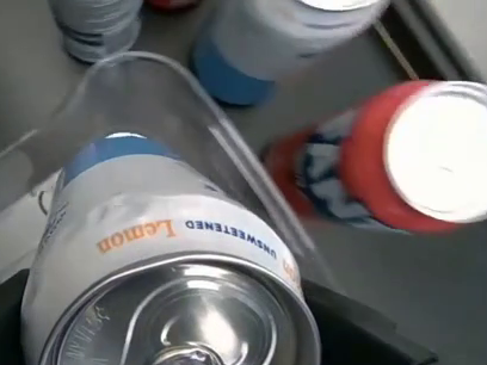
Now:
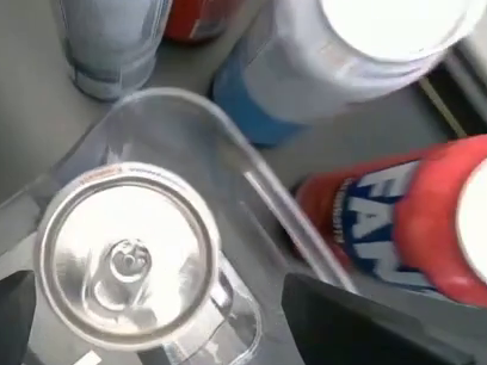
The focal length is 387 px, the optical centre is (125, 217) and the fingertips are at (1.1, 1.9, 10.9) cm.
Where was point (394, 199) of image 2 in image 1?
[338, 144]
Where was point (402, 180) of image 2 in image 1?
[343, 128]
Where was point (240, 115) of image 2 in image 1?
[214, 76]
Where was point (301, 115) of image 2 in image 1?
[266, 70]
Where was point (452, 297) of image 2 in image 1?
[390, 226]
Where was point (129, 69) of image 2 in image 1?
[111, 33]
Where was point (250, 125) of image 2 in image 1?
[224, 86]
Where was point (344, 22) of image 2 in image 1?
out of view
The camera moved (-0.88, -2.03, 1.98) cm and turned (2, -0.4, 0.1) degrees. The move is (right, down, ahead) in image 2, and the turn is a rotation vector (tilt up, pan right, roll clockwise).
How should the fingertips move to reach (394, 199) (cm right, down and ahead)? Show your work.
In image 1: (338, 144)
Lens distortion: small
Corrected for the turn = (338, 144) rotated by (-2, 0.4, -0.1) degrees = (340, 157)
Disparity in x = 340 - 394 = -54 px
Pixels from centre = 340 - 125 = 215 px
Depth = (focal length · move right - pixels from centre · move ahead) / disparity = (387 · (-0.88) - 215 · 1.98) / (-54) = (-340.56 - 425.7) / (-54) = -766.26 / (-54) = 14.2 cm
Right of the camera = (x - centre x) · depth / focal length = (394 - 125) · 14.2 / 387 = 9.9 cm
Down from the camera = (y - centre y) · depth / focal length = (199 - 217) · 14.2 / 387 = -0.7 cm
Offset = (right, down, depth) - fingertips = (9.9, -0.7, 14.2) - (1.1, 1.9, 10.9) = (8.8, -2.6, 3.3) cm
Between the fingers? no
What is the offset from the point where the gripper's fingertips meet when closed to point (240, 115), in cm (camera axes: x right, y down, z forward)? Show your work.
In image 1: (214, 76)
Lens distortion: small
Corrected for the turn = (214, 76) rotated by (-2, 0.4, -0.1) degrees = (216, 91)
Disparity in x = 216 - 240 = -24 px
Pixels from centre = 216 - 125 = 91 px
Depth = (focal length · move right - pixels from centre · move ahead) / disparity = (387 · (-0.88) - 91 · 1.98) / (-24) = (-340.56 - 180.18) / (-24) = -520.74 / (-24) = 21.7 cm
Right of the camera = (x - centre x) · depth / focal length = (240 - 125) · 21.7 / 387 = 6.4 cm
Down from the camera = (y - centre y) · depth / focal length = (115 - 217) · 21.7 / 387 = -5.7 cm
Offset = (right, down, depth) - fingertips = (6.4, -5.7, 21.7) - (1.1, 1.9, 10.9) = (5.3, -7.6, 10.8) cm
Between the fingers? no
